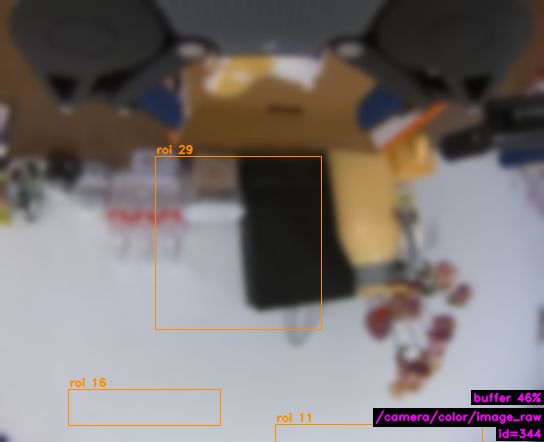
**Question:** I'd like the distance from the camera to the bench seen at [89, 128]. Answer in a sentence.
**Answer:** The depth is 37.9 cm.

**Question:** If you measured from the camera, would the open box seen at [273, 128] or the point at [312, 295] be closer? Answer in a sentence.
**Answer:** The closer one is the open box seen at [273, 128].

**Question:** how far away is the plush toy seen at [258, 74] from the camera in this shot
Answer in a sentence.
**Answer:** Its depth is about 23.7 cm.

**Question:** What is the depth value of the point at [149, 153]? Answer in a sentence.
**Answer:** The point at [149, 153] sits about 49.4 cm away.

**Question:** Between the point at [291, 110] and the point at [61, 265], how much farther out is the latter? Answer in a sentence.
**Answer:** The point at [61, 265] is farther by 11.6 cm.

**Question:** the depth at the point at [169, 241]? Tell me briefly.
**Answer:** Close to 58.3 cm.

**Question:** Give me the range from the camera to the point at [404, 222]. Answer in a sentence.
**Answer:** The point at [404, 222] sits about 45.1 cm away.

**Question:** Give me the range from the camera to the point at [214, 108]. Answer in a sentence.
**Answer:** Its depth is about 37.0 cm.

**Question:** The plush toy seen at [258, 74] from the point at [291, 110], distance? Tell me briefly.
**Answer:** Estimated: 16.7 cm.

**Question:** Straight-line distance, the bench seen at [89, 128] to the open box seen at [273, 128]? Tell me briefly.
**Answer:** 33.2 cm

